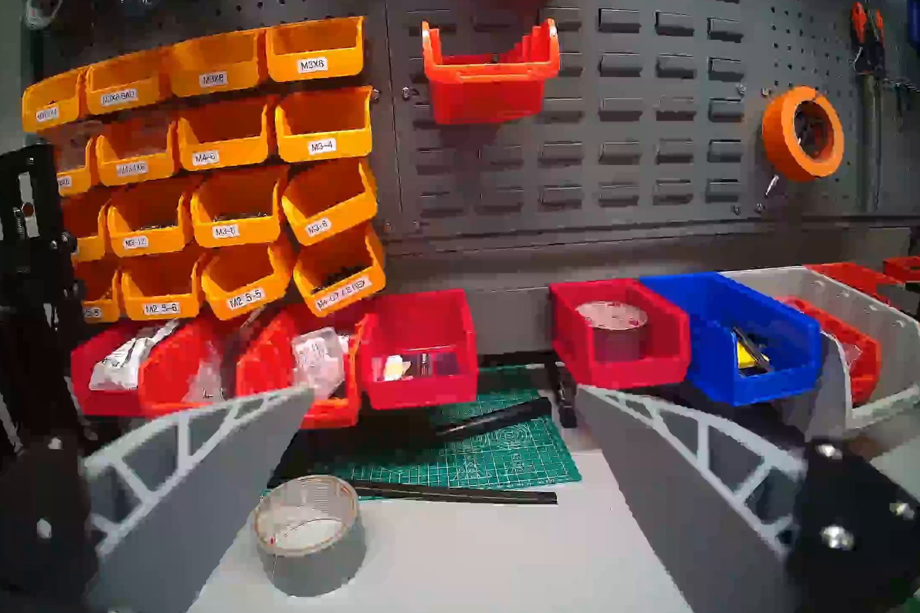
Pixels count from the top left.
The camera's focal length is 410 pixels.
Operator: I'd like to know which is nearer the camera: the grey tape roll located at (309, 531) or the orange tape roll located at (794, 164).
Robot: grey tape roll
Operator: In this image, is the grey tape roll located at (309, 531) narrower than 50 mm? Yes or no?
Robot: no
